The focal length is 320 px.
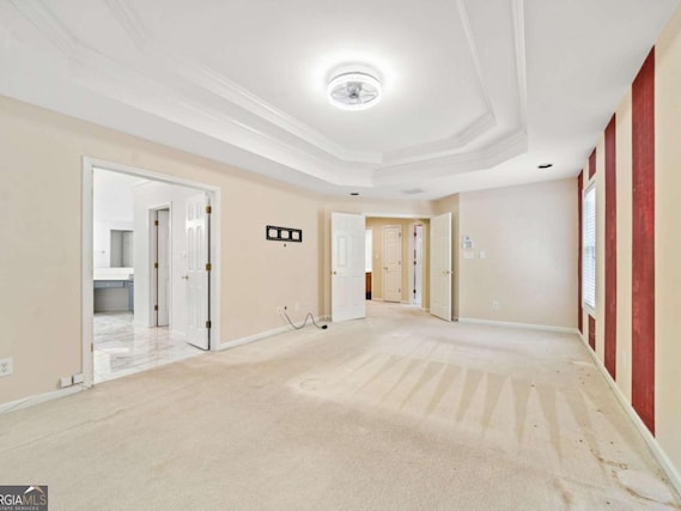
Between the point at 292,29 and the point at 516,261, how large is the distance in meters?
4.83

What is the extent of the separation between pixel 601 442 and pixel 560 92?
8.44ft

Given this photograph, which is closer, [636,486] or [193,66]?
[636,486]

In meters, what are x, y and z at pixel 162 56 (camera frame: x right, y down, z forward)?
(-1.42, -1.59, 2.59)

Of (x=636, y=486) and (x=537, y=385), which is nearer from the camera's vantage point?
(x=636, y=486)

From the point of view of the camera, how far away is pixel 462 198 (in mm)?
5842

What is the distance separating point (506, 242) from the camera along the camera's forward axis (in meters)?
5.38

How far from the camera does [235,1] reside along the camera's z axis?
205cm

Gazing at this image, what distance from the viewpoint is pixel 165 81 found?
2856 millimetres

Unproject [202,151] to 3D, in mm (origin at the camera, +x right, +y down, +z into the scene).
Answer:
(-1600, -1219, 3778)

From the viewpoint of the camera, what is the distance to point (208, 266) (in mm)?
4183

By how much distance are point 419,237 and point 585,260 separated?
172 inches

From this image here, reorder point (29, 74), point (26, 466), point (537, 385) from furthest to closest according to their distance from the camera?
point (537, 385) > point (29, 74) > point (26, 466)

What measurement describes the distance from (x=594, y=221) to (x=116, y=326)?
24.4 feet

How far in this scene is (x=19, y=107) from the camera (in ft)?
8.68

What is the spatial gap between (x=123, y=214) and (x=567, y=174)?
408 inches

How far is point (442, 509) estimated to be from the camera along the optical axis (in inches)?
57.8

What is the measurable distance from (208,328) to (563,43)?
4.45 metres

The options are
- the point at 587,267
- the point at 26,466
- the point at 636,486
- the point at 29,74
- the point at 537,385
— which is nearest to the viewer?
the point at 636,486

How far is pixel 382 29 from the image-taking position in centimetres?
225

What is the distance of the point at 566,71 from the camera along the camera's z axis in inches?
87.0

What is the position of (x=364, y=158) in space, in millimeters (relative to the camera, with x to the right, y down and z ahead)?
(391, -1540, 5006)

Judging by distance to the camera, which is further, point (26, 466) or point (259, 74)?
point (259, 74)
